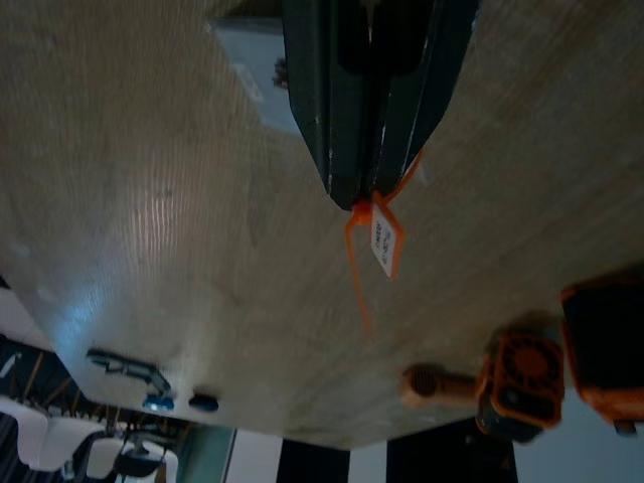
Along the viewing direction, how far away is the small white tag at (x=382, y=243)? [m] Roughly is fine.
I'd estimate 0.09 m.

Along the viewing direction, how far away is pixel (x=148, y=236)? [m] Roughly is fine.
I'd estimate 0.32 m.

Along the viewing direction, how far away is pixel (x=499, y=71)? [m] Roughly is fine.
I'd estimate 0.17 m.

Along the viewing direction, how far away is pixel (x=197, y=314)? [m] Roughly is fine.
I'd estimate 0.43 m.

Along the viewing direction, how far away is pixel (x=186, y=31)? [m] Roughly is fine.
I'd estimate 0.17 m.

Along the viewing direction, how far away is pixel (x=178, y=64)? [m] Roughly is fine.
I'd estimate 0.19 m.

